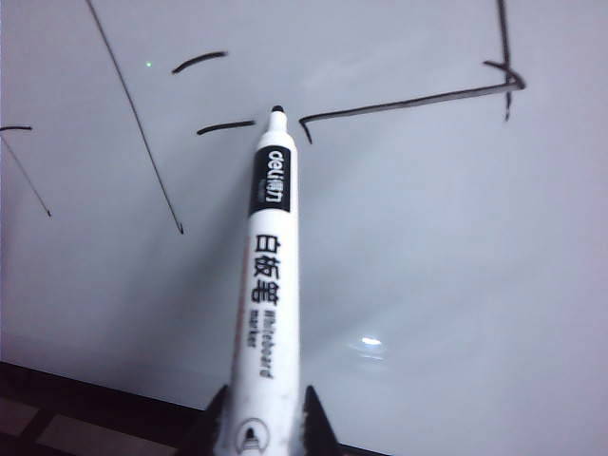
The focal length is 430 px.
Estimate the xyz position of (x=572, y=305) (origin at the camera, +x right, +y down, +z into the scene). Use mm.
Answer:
(116, 35, 192)

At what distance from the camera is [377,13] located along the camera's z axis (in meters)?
0.138

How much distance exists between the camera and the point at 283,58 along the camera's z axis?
0.158 meters

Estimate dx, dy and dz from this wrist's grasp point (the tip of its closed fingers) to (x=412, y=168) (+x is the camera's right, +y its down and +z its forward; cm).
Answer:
(5.0, -6.0, 7.6)

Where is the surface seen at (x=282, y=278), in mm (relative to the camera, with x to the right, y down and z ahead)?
(-7, 13, 106)

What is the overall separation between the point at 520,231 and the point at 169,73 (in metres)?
0.156

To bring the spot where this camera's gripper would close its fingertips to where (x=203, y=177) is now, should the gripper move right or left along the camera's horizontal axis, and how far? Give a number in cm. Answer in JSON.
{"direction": "left", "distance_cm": 4.2}

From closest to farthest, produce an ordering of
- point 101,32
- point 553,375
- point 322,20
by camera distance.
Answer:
point 322,20, point 101,32, point 553,375

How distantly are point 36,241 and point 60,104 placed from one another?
0.135 m

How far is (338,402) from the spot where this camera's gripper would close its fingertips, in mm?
242

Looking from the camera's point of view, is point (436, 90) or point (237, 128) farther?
point (237, 128)

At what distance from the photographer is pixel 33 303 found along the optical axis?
37.3 centimetres

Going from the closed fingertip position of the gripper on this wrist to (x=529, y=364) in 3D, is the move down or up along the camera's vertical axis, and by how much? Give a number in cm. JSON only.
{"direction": "down", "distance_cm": 3.5}

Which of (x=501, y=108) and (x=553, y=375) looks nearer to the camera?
(x=501, y=108)

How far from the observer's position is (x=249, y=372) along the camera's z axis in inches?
3.55

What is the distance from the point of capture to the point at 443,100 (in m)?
0.150

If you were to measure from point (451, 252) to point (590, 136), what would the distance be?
71mm

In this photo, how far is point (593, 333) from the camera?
20.0cm

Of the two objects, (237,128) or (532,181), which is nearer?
(532,181)

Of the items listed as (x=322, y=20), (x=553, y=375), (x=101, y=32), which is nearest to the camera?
(x=322, y=20)

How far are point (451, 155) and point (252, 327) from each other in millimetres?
106

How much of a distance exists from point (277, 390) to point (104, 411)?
17.37 inches

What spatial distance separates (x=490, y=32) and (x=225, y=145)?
11.3cm

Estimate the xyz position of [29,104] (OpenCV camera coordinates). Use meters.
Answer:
(-0.138, -0.060, 0.214)

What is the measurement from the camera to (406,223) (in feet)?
0.625

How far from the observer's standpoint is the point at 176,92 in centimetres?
18.2

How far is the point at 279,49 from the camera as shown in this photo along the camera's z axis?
15.6 centimetres
